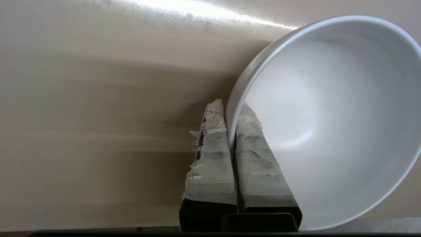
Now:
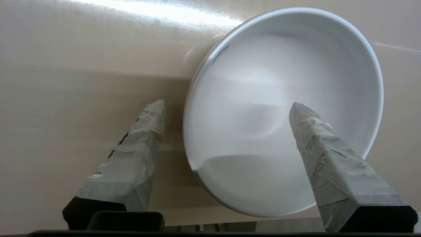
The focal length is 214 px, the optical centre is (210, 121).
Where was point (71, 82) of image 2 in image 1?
[96, 76]
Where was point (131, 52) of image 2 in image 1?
[160, 46]
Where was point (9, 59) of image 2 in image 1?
[33, 49]
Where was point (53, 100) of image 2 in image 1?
[77, 93]
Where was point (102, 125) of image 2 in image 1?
[126, 122]
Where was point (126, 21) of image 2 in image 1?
[157, 13]
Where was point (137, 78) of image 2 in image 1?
[165, 73]
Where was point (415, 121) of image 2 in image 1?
out of view
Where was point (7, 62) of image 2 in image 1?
[31, 51]
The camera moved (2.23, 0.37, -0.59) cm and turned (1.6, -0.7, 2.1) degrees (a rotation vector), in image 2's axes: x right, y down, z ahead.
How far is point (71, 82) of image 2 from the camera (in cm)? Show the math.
Same point in image 1: (96, 76)
Lens distortion: small
Without the rotation = (96, 76) rotated by (-1.6, 0.7, -2.1) degrees = (98, 87)
Parallax in x = 98 − 71 = 27 px
Pixels from centre = 98 − 210 = -112 px
Depth = (focal length × move right − pixels from centre × move ahead) / parallax = (214 × 2.23 − (-112) × (-0.59)) / 27 = (477.22 − 66.08) / 27 = 411.14 / 27 = 15.2 cm
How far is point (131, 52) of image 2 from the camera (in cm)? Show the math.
Same point in image 1: (160, 46)
Lens distortion: small
Without the rotation = (160, 46) rotated by (-1.6, 0.7, -2.1) degrees = (161, 55)
Parallax in x = 161 − 131 = 30 px
Pixels from centre = 161 − 210 = -49 px
Depth = (focal length × move right − pixels from centre × move ahead) / parallax = (214 × 2.23 − (-49) × (-0.59)) / 30 = (477.22 − 28.91) / 30 = 448.31 / 30 = 14.9 cm
